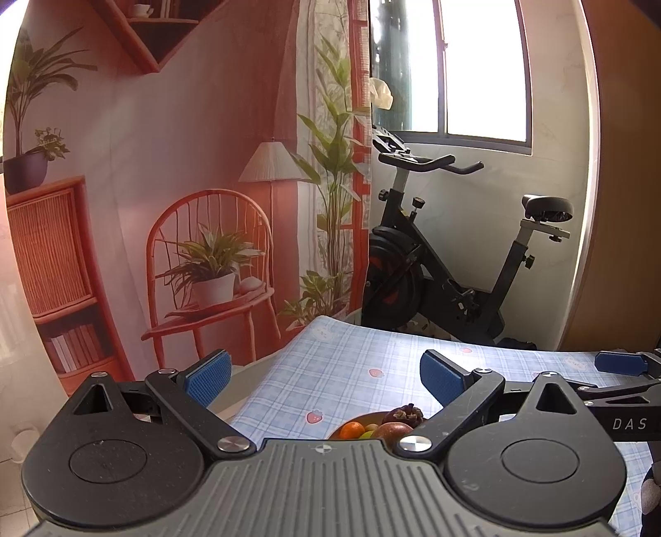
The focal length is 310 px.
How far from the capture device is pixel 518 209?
3.987 feet

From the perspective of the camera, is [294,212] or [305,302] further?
[305,302]

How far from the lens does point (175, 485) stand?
0.043 metres

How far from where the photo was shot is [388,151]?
1182 millimetres

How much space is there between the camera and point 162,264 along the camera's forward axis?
74.5 centimetres

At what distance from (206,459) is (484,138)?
173.4 centimetres

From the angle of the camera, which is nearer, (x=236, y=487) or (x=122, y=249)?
(x=236, y=487)

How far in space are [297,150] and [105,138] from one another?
615 mm

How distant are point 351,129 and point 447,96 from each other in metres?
0.755

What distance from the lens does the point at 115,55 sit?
0.475 metres

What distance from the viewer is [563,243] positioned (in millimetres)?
1092

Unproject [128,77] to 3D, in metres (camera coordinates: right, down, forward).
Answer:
(-0.493, -0.506, 0.527)

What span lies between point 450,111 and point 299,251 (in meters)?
1.189

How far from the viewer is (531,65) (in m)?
0.913

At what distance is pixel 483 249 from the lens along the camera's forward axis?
4.612 ft

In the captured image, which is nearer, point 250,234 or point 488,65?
point 250,234

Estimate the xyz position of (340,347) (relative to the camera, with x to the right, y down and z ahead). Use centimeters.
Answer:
(2.9, 14.0, 63.2)
